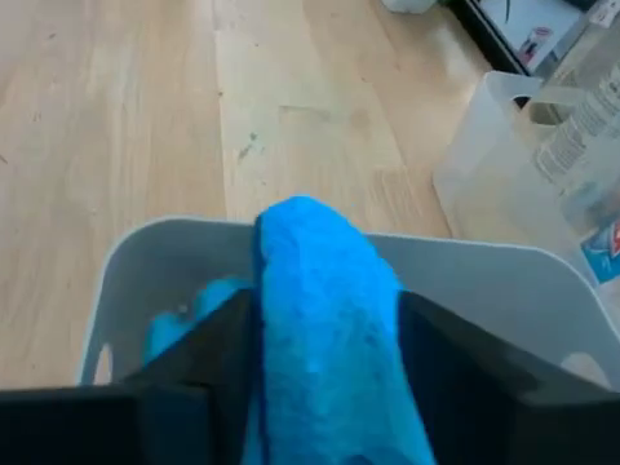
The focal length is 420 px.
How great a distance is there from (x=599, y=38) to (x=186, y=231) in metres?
0.266

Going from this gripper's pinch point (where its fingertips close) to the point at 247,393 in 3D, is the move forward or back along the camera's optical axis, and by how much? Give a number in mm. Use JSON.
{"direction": "back", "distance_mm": 26}

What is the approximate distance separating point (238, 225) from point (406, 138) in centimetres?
23.7

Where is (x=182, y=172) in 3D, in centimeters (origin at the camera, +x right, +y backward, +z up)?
(-8.2, -26.7, 3.9)

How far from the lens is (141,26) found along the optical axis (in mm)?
348

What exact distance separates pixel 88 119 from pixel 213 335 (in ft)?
0.831

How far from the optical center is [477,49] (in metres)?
0.486

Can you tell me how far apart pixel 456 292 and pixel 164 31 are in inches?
12.59

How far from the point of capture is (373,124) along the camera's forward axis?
0.351 metres

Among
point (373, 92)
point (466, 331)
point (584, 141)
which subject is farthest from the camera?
point (373, 92)

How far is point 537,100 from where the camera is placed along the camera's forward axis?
277 mm

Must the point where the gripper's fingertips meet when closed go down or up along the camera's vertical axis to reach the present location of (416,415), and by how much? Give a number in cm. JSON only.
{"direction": "down", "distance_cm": 2.2}

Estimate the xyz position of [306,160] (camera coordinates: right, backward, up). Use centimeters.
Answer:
(-0.3, -30.4, 5.2)

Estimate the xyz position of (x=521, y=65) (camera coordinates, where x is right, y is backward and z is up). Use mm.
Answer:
(219, -443, 174)

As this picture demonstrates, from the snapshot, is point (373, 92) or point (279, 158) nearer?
point (279, 158)

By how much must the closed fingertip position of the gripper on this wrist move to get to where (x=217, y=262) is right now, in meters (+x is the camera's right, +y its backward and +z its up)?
(-0.041, -0.050, 0.008)

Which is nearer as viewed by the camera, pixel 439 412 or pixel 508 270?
pixel 439 412

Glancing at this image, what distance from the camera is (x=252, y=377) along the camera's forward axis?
0.092 m

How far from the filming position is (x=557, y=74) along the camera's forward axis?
0.853 ft

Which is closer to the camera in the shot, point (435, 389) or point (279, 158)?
point (435, 389)

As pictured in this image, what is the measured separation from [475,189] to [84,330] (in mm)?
241

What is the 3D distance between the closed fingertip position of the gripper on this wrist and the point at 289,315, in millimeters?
15

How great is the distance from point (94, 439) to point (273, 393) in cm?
5.8

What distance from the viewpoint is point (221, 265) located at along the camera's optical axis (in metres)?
0.160

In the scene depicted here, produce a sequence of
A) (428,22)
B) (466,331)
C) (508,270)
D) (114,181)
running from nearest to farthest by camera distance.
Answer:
(466,331) → (508,270) → (114,181) → (428,22)

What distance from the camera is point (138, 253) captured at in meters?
0.142

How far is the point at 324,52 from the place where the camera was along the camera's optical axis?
0.399m
